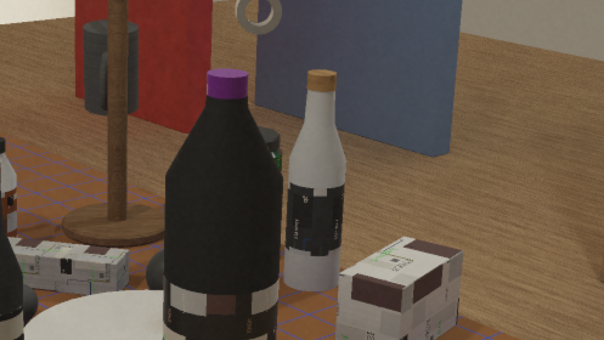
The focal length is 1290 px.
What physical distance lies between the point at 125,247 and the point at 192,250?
552 mm

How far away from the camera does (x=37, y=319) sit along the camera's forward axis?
3.953ft

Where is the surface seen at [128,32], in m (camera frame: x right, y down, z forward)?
(-0.203, -0.161, 1.505)

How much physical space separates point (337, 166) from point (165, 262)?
1.340 feet

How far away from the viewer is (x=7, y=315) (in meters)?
0.987

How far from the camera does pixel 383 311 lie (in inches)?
46.87

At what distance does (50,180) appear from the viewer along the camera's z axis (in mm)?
1705

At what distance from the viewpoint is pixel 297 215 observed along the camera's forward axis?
1.354 meters

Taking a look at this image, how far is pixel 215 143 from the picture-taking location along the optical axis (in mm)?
925

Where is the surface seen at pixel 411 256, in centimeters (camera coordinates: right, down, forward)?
(10.6, 8.4, 125.8)

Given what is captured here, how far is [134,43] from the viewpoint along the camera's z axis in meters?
1.515

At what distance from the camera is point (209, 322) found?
3.103 feet

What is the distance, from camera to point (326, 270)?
1.368m

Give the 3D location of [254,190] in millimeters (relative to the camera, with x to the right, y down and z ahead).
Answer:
(-34, 14, 925)
